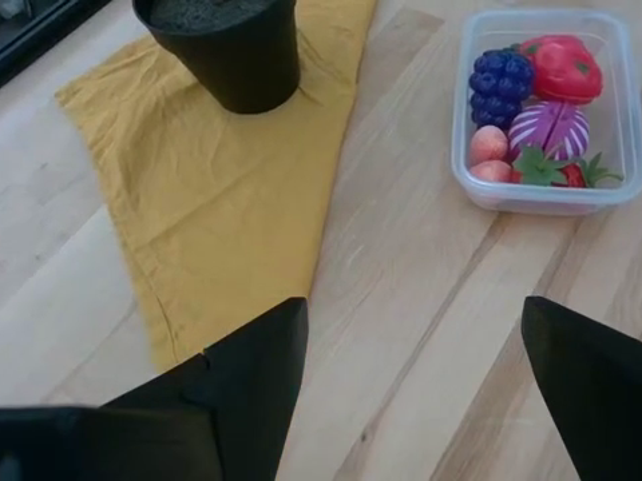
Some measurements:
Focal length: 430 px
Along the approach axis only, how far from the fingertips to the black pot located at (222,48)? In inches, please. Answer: 9.3
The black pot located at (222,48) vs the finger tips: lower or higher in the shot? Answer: Higher
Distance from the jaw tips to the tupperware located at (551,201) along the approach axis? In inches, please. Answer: 6.4
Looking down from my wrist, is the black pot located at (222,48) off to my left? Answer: Yes
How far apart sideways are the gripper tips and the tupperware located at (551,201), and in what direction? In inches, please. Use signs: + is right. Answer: 3.7
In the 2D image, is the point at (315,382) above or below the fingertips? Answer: Below
